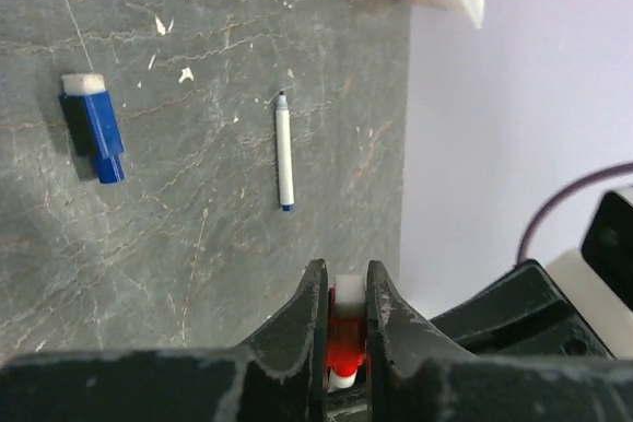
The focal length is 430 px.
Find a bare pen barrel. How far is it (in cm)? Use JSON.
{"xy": [281, 105], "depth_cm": 29.2}
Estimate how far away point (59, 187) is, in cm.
15.5
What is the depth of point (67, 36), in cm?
15.3
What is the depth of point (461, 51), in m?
0.666
